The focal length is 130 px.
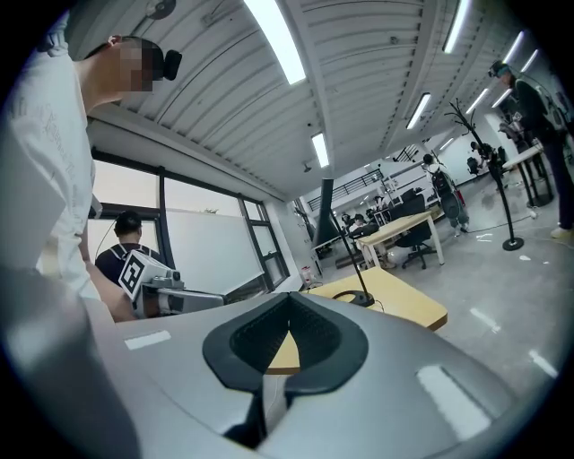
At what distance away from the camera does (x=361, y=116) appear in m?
2.178

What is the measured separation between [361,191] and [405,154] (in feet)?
11.096

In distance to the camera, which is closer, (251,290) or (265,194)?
(251,290)

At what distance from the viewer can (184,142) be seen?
55.28 inches

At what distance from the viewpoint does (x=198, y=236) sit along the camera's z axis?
1715 mm

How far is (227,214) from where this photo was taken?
2.478 metres

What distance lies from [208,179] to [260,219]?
179.1 centimetres

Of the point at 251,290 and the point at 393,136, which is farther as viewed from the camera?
the point at 393,136

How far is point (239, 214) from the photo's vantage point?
9.251ft

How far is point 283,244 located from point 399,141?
4.900 m

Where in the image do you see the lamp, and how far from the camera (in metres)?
(327, 203), 0.529 metres

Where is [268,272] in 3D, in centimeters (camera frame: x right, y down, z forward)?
(-39.3, 99.1, 271.1)

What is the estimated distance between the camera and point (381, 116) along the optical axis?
7.350 ft

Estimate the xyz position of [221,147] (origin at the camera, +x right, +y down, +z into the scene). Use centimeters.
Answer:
(-108.8, -129.8, 193.5)

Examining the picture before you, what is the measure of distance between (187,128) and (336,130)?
273.2 cm

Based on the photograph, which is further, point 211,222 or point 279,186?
point 279,186

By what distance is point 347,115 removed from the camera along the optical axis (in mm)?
2073

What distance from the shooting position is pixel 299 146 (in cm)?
264.7
